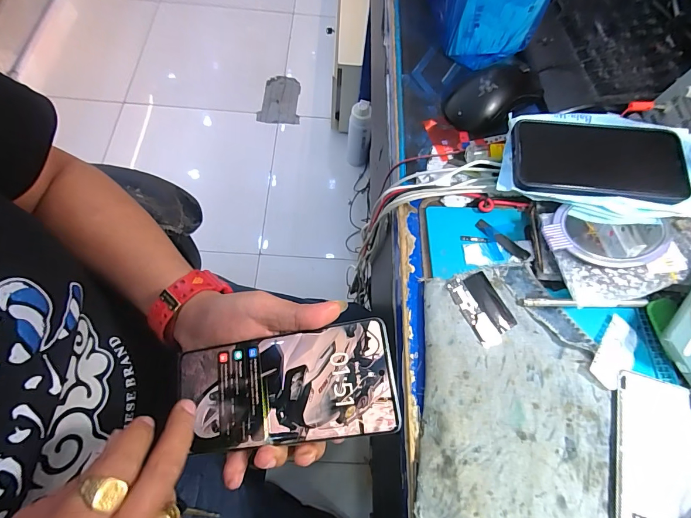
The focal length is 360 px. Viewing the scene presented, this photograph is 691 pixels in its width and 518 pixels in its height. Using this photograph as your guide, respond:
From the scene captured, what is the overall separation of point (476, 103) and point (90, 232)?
1.407 feet

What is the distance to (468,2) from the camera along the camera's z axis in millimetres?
412

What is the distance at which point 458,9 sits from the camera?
432 millimetres

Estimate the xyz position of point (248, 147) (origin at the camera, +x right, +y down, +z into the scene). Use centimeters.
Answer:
(-42.9, -49.4, 158.2)

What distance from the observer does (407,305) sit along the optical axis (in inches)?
13.72

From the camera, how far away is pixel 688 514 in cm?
27.8

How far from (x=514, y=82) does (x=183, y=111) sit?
143.5 cm

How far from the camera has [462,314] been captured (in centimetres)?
33.6

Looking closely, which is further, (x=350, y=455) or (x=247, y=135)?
(x=247, y=135)

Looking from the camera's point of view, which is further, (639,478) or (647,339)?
(647,339)

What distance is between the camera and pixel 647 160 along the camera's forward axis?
352 mm

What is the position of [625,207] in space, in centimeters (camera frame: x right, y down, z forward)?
(26.8, -5.0, 34.2)

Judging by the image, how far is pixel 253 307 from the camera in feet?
0.860

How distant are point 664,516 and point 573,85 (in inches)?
17.56

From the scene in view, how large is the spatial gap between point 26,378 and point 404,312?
0.292m

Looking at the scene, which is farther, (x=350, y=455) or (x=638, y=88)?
(x=350, y=455)

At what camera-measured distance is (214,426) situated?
0.257 meters

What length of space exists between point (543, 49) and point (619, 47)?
0.301ft

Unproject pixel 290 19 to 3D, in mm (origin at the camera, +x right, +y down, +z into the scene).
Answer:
(-272, -1177, 1751)

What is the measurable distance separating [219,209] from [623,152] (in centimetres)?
159.2

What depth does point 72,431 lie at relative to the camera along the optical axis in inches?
10.84

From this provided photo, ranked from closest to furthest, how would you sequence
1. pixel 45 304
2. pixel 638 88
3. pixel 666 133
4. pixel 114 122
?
1. pixel 45 304
2. pixel 666 133
3. pixel 638 88
4. pixel 114 122

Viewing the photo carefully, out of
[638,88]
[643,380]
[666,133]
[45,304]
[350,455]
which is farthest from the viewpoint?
[350,455]
